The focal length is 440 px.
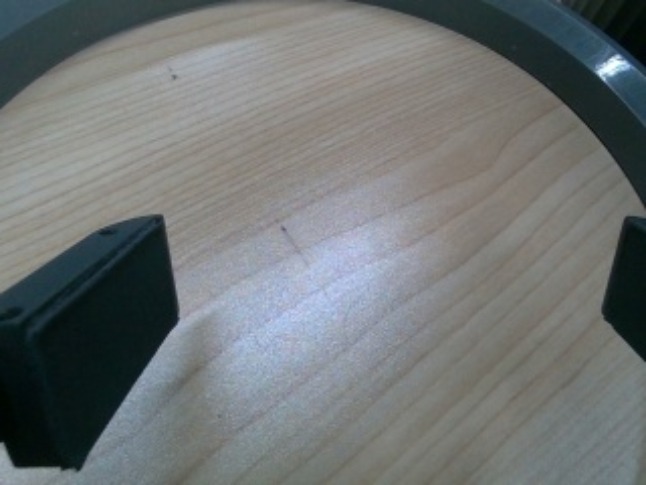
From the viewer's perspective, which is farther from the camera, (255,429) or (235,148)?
(235,148)

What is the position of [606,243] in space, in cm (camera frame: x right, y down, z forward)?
(9.6, 0.0, 13.9)

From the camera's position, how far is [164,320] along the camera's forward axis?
88mm

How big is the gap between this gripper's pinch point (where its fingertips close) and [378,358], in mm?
38

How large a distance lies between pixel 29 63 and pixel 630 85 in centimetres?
20.2

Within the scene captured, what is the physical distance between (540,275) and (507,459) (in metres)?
0.055

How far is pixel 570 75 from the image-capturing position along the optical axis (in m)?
0.159

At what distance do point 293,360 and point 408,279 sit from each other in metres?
0.041

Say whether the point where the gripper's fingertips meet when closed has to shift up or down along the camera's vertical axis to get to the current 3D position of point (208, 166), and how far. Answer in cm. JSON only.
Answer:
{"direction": "up", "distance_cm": 1.9}

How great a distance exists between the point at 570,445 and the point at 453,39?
15.4cm

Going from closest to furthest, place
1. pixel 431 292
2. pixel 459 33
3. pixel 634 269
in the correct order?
pixel 634 269 < pixel 431 292 < pixel 459 33

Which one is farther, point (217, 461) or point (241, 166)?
point (241, 166)

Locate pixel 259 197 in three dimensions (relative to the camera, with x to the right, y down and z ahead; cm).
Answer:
(-1.9, -1.4, 13.8)

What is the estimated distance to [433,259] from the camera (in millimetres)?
132

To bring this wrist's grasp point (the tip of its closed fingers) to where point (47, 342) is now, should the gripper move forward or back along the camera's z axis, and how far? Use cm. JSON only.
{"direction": "back", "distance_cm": 4.8}

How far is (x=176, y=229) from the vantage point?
132 millimetres

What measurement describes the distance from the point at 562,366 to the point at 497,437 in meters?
0.029

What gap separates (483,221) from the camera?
140mm

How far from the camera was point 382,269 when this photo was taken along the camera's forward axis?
0.130 metres

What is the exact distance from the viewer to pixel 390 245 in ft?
0.439

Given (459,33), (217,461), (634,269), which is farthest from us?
(459,33)

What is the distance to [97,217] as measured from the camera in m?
0.132

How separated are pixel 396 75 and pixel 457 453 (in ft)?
0.429

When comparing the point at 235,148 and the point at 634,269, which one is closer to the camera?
the point at 634,269

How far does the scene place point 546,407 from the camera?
0.377 ft

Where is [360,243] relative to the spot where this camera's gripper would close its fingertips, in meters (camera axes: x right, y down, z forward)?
(-0.004, 0.005, 0.027)

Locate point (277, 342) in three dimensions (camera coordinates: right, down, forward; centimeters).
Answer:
(-1.2, 2.7, 11.9)
